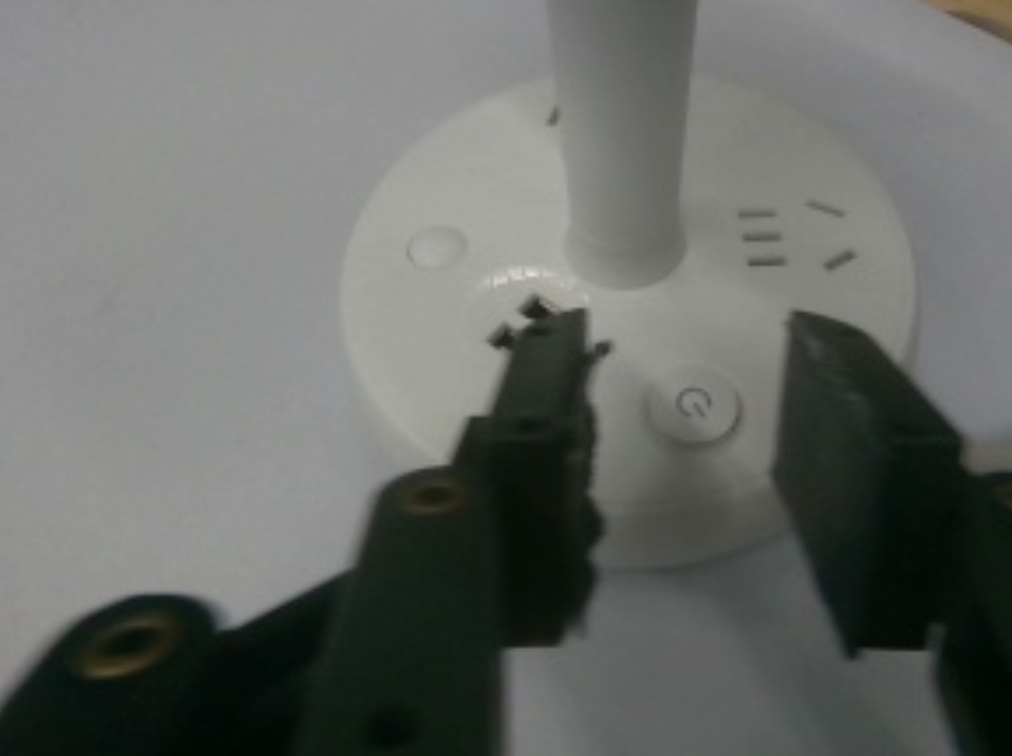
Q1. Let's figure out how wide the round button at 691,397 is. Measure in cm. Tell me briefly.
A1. Width-wise, the round button at 691,397 comes in at 1.6 centimeters.

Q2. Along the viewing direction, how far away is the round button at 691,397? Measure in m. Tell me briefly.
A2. The round button at 691,397 sits 0.134 meters from the camera.

